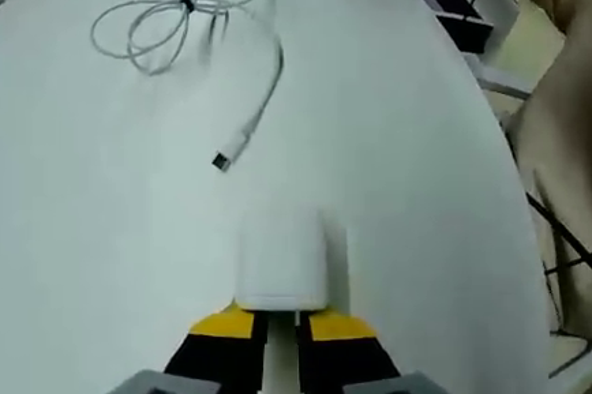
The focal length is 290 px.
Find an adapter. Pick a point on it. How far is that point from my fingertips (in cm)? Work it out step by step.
Where the fingertips would meet: pixel (269, 280), depth ~ 12.4 cm
Adapter: pixel (284, 263), depth ~ 9.9 cm
Forward = object depth - fingertip depth = 9.9 - 12.4 = -2.5 cm
Right of the fingertips ~ 0.6 cm
Down from the fingertips ~ -1.7 cm
Straight-line distance = sqrt(forward**2 + right**2 + down**2) = sqrt((-2.5)**2 + 0.6**2 + (-1.7)**2) = 3.1 cm
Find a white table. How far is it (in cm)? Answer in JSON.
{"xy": [63, 284], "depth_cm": 13.4}
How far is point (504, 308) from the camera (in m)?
0.112
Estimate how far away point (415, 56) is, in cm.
19.7
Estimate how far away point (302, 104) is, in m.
0.180
